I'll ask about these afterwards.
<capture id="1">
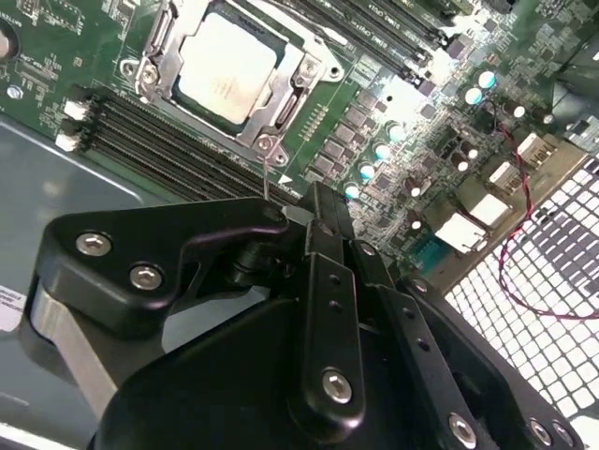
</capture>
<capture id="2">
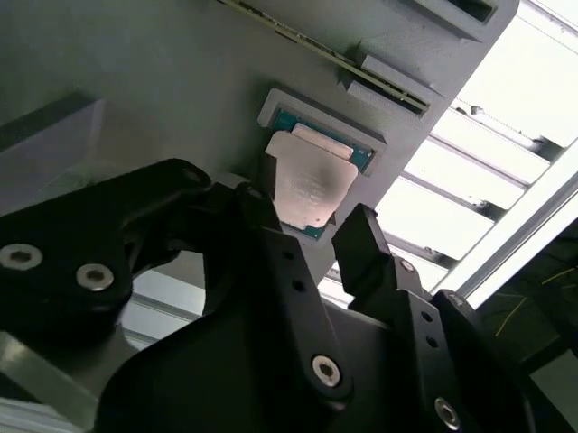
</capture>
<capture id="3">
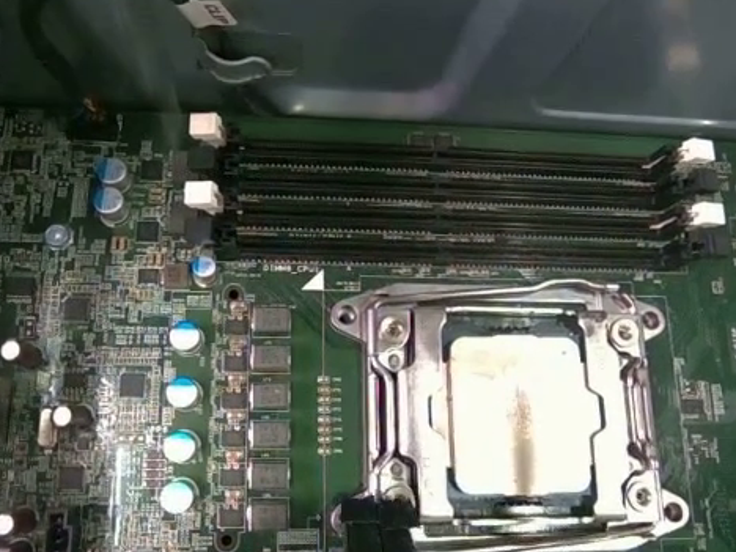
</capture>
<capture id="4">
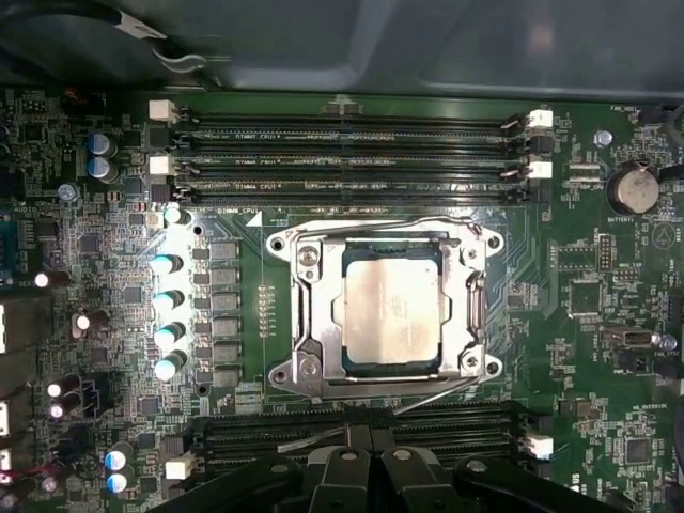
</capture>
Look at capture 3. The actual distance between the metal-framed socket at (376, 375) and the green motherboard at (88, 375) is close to 8.0 centimetres.
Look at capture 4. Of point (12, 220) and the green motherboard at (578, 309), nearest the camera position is point (12, 220).
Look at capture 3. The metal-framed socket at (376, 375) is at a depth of 17.6 centimetres.
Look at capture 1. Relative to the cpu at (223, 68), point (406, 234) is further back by 5.0 centimetres.
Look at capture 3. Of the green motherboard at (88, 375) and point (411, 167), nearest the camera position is the green motherboard at (88, 375).
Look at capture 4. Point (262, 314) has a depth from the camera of 17.9 centimetres.
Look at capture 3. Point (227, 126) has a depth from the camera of 17.6 centimetres.
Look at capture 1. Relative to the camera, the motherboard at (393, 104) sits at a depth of 20.0 centimetres.
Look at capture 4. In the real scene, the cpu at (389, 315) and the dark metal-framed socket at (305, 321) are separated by 3.5 centimetres, point to point.
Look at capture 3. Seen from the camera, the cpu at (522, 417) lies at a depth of 17.5 centimetres.
